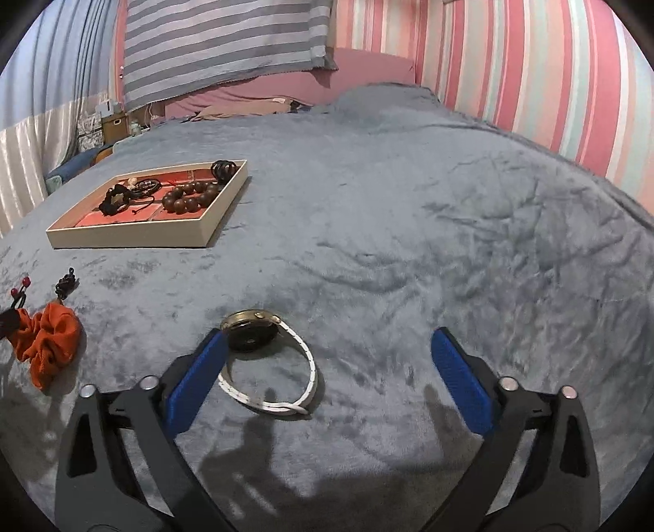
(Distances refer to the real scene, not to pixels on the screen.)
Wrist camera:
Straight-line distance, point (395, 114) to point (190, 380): 87.2 cm.
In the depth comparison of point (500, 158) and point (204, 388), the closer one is point (204, 388).
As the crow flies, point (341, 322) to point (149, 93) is 226.6 cm.
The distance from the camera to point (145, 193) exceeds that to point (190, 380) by 29.7 cm.
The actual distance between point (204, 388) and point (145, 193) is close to 44.1 cm.
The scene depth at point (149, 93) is 129.8 cm.
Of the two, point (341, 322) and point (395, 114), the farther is point (395, 114).
